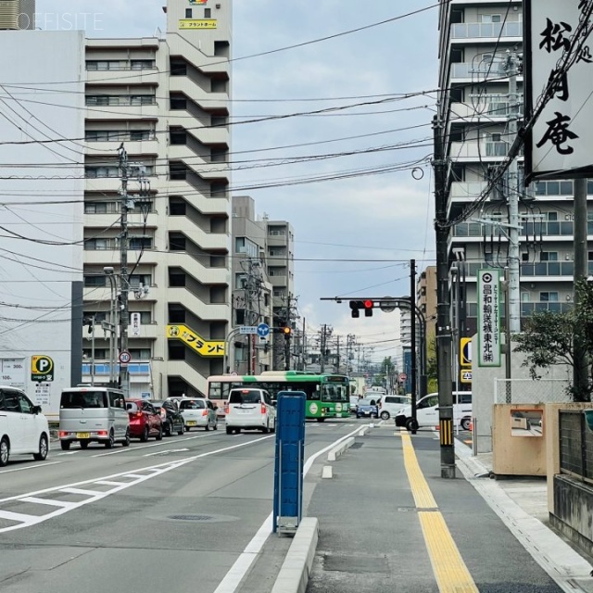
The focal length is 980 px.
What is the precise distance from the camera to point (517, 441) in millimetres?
20219

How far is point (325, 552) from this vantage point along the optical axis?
10820 mm

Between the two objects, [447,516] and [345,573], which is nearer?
[345,573]

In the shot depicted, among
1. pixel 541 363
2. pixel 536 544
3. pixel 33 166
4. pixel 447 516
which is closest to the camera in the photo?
pixel 536 544

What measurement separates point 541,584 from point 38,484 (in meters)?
11.7

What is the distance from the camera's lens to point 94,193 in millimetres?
77812

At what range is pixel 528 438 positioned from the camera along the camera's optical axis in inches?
794

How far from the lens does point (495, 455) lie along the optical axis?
808 inches

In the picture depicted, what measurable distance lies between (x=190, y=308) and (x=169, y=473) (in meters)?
57.5

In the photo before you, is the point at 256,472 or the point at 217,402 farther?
the point at 217,402

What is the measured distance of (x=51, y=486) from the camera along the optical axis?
58.3ft

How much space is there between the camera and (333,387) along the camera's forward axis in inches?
2544

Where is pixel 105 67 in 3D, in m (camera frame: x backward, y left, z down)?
(-78.25, 15.25, -18.28)

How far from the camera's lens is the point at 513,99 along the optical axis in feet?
111

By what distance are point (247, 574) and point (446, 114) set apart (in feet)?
87.9

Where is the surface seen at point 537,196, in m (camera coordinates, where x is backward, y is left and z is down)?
(-64.38, -15.83, -6.53)

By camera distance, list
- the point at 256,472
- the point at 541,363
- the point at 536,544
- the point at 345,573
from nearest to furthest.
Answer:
the point at 345,573, the point at 536,544, the point at 541,363, the point at 256,472

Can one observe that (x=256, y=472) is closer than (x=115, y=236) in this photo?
Yes

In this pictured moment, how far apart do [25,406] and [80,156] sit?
4857 cm

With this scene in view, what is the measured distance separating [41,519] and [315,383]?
50.8 meters

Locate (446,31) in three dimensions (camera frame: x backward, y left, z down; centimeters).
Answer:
(-7512, -1145, -2025)

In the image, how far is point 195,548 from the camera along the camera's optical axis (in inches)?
426

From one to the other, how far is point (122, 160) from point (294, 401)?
35.9 m
